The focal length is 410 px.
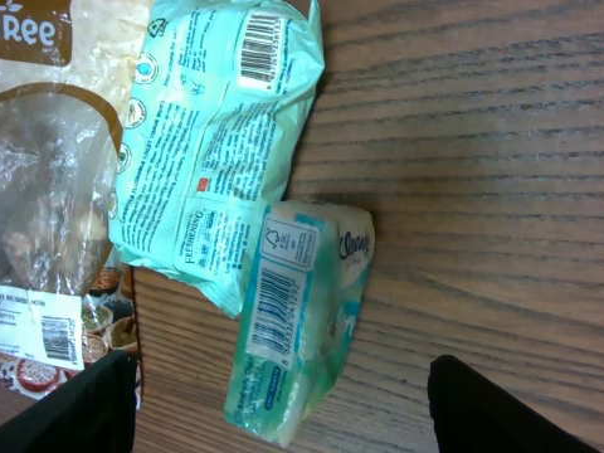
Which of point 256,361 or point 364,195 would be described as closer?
point 256,361

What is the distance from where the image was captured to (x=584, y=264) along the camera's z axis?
0.142 meters

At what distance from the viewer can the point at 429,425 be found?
0.534ft

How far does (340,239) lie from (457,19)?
0.094m

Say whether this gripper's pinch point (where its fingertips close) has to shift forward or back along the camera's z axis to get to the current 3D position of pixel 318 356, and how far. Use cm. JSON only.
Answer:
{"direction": "forward", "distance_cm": 3.4}

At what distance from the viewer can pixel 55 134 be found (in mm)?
180

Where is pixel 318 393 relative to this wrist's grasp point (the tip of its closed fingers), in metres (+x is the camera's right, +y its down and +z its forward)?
(0.008, 0.024, 0.047)

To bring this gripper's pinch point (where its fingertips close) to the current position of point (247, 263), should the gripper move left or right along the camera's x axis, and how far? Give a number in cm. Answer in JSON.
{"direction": "left", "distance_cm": 1.8}

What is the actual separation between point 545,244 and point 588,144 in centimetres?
3.7

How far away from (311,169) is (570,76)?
0.317 feet

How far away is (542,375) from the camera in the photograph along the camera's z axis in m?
0.149

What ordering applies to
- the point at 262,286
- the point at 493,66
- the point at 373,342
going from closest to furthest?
1. the point at 262,286
2. the point at 493,66
3. the point at 373,342

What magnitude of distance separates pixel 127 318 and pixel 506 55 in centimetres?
19.9

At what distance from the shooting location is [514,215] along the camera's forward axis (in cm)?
14.8

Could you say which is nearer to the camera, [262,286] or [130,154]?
[262,286]

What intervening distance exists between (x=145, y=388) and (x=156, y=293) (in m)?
0.051

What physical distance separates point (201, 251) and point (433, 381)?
0.301ft

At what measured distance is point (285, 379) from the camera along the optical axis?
126 mm

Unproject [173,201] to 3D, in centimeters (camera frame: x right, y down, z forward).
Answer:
(-5.1, -1.0, 16.0)

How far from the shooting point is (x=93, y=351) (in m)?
0.190

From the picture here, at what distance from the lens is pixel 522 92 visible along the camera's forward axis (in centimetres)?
14.4

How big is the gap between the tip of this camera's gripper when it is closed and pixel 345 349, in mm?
68

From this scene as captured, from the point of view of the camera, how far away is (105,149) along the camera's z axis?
179mm

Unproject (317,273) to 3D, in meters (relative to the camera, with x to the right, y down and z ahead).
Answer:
(0.004, 0.013, 0.117)

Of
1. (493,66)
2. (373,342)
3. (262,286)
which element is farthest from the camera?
(373,342)

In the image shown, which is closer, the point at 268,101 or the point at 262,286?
the point at 262,286

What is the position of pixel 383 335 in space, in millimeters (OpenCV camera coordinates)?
(33, 44, 166)
